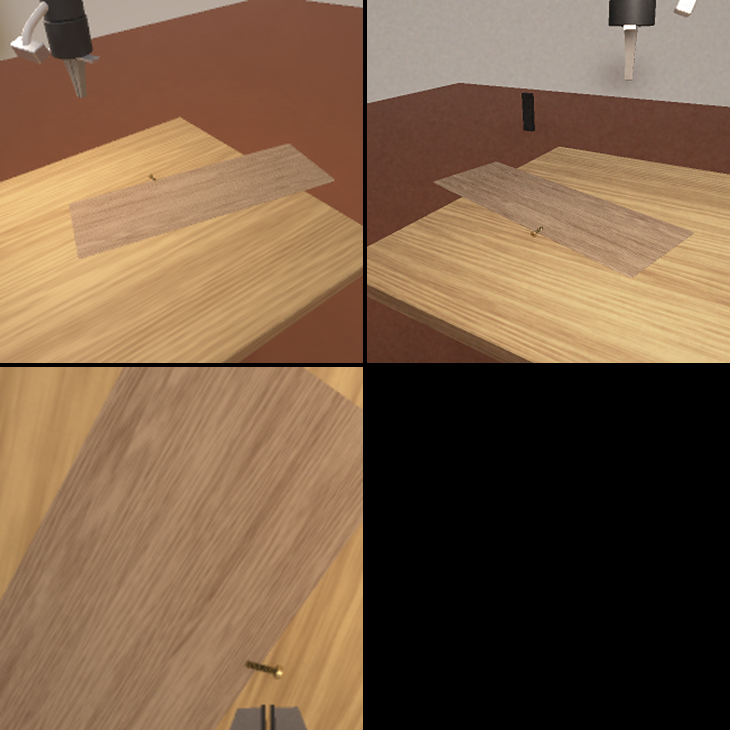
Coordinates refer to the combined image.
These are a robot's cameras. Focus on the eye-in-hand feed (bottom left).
1. Is it more than 25 centimetres from the camera to the point at (89, 479)?
Yes.
2. Is the bolt located at (273, 671) more than 21 centimetres from where the picture was taken?
Yes.
3. which of the point at (349, 380) and the point at (219, 624) does the camera see from farther away
Use a full sentence.
Of the point at (349, 380) and the point at (219, 624), the more remote from the camera is the point at (219, 624).
4. Estimate the camera's range to the point at (51, 698). A rough figure will do. Use a full sentence.
Relative to the camera, the point at (51, 698) sits at a depth of 45 centimetres.
5. depth from camera for the point at (51, 422)
A rough figure will do. Use a full sentence.
The range from the camera to the point at (51, 422) is 38 centimetres.
6. What's the spatial distance between the point at (219, 624) and the bolt located at (273, 671)? A rough figure will do. Use a full sentence.
A straight line from the point at (219, 624) to the bolt located at (273, 671) would be 6 centimetres long.
7. Work out how far the point at (51, 698) is from the point at (51, 422). A rough figure will do. Use a full sentence.
The estimated distance from the point at (51, 422) to the point at (51, 698) is 22 centimetres.
8. Quick check: how far is the point at (89, 479) from the point at (349, 380)? A rough figure will do. Use a full sentence.
As the crow flies, the point at (89, 479) to the point at (349, 380) is 20 centimetres.
